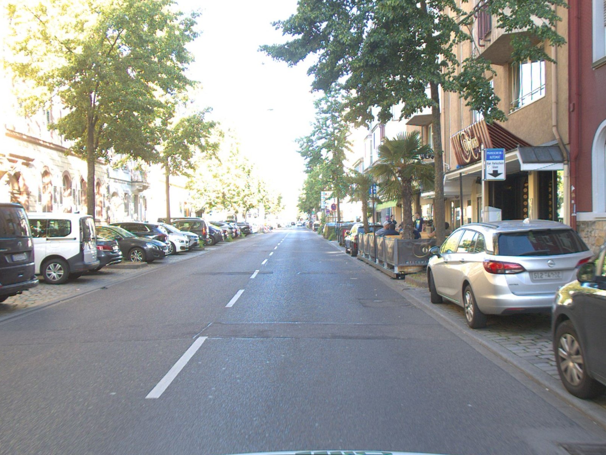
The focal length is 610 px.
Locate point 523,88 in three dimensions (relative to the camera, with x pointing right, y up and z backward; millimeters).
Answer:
(7307, 4385, -20161)

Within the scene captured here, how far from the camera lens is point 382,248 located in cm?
1908

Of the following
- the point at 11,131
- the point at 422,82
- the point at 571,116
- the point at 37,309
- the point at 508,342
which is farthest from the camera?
the point at 11,131

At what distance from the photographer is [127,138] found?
23.5 m

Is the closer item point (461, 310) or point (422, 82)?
point (461, 310)

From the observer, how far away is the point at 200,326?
8.94 meters

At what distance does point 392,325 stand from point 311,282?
21.8ft

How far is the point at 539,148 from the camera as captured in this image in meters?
16.1

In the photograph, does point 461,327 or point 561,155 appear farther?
point 561,155

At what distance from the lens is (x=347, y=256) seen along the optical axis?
89.9 ft

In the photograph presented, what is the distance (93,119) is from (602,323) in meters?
20.6

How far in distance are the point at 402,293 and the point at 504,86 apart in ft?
38.0

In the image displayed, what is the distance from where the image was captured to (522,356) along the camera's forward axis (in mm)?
6911

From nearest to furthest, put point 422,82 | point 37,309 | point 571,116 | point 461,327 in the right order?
1. point 461,327
2. point 37,309
3. point 422,82
4. point 571,116

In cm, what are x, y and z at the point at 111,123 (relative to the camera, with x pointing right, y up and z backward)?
(-650, 336, -2084)

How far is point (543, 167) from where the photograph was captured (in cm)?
1649

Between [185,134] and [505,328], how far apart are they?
27584mm

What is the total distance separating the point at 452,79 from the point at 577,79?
4447 millimetres

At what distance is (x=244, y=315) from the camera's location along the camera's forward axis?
389 inches

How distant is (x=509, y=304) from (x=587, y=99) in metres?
9.48

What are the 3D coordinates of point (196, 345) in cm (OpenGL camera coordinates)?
(-133, -139, -762)

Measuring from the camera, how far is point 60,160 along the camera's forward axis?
105 feet
